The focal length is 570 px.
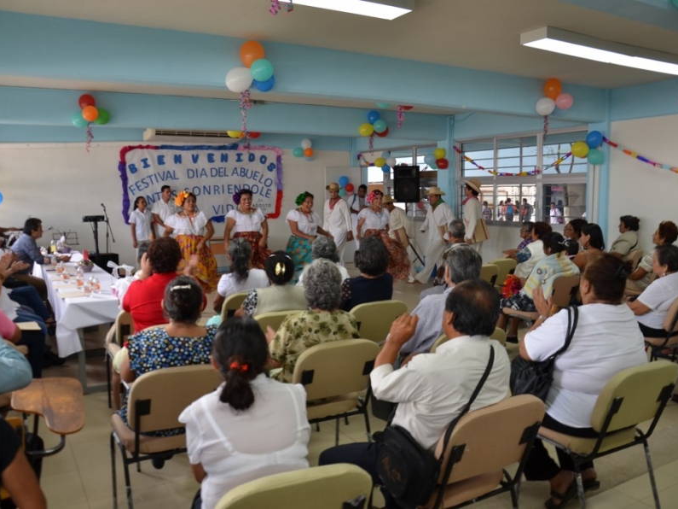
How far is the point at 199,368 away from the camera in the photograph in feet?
7.35

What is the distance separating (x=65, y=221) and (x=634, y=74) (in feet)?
28.5

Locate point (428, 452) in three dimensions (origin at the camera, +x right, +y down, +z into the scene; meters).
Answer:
(0.30, 0.66, 1.91)

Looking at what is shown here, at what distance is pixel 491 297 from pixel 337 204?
7168 millimetres

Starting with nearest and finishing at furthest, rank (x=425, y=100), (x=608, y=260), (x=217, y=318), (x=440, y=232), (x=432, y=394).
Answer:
(x=432, y=394) < (x=608, y=260) < (x=217, y=318) < (x=425, y=100) < (x=440, y=232)

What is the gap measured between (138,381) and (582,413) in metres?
1.82

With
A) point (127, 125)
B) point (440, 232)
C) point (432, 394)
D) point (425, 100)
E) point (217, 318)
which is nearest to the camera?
point (432, 394)

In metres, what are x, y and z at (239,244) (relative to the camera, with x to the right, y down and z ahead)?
(-0.73, -0.07, 4.15)

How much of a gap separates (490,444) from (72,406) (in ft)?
4.90

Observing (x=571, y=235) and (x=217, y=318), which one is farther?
(x=571, y=235)

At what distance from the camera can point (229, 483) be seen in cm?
162

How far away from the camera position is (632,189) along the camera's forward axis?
7.33 meters

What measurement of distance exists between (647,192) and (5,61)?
6.96 metres

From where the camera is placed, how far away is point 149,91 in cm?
742

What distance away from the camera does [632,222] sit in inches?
257

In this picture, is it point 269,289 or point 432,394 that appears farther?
point 269,289

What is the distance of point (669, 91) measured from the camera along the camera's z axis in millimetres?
6878

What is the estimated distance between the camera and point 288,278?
3.52 meters

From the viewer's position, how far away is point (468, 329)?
1980mm

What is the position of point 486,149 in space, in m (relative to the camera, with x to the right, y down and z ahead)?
(2.46, -1.76, 9.61)

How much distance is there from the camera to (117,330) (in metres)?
3.53

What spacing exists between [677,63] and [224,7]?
13.9 ft

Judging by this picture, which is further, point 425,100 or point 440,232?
point 440,232
